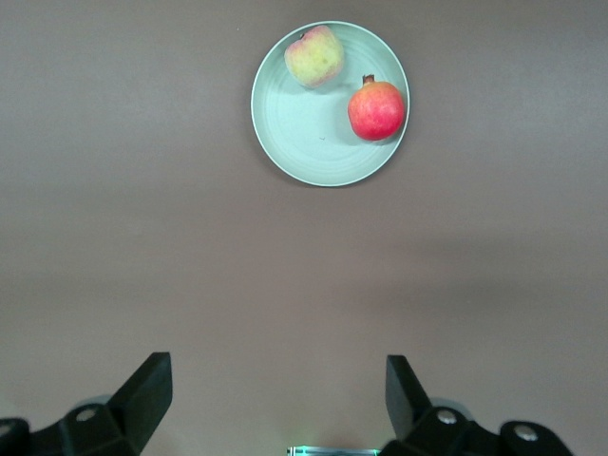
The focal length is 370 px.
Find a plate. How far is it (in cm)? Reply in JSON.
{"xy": [305, 133], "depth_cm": 55.2}
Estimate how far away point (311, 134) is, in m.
0.552
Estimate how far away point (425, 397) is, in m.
0.117
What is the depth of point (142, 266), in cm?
60.7
